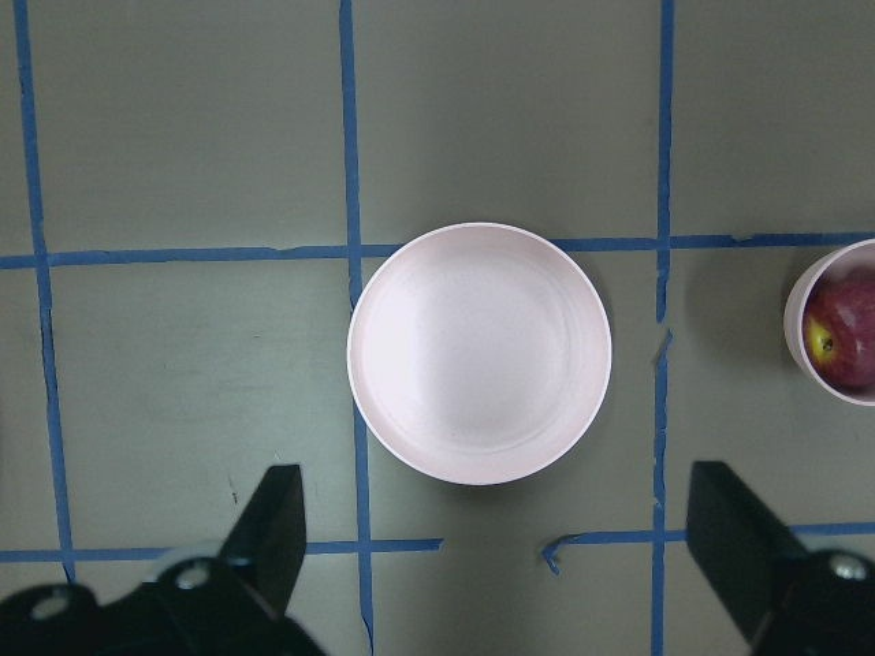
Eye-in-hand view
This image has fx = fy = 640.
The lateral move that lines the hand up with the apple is 25.5 cm right.
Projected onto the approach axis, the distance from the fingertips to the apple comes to 29.7 cm.
